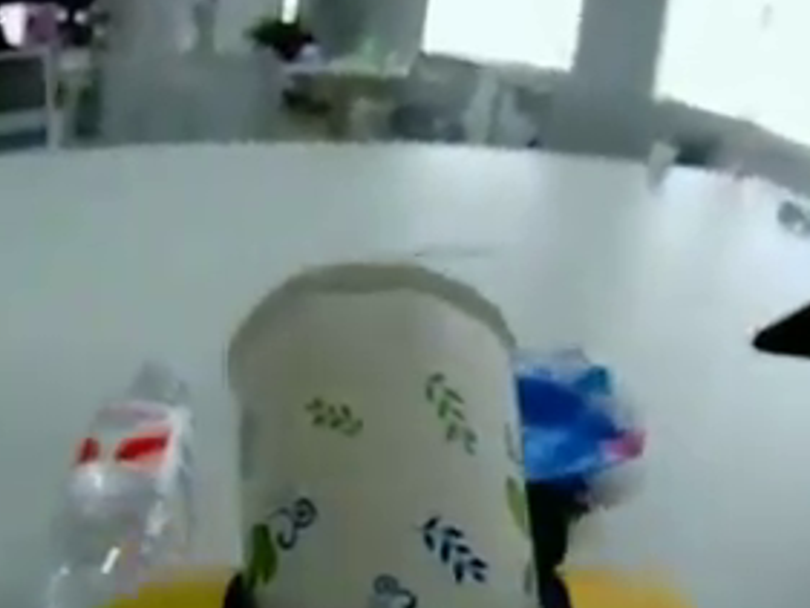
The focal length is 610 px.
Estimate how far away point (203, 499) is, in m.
0.300
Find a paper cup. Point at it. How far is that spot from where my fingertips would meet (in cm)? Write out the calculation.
Where the fingertips would meet: pixel (366, 553), depth ≈ 12.4 cm
Paper cup: pixel (370, 373), depth ≈ 9.7 cm
Ahead = object depth − fingertip depth = 9.7 − 12.4 = -2.7 cm
Right of the fingertips ≈ 0.1 cm
Down from the fingertips ≈ -4.2 cm
Total distance = √(ahead² + right² + down²) = √((-2.7)² + 0.1² + (-4.2)²) = 5.0 cm
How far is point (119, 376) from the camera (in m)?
0.388
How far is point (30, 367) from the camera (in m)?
0.381
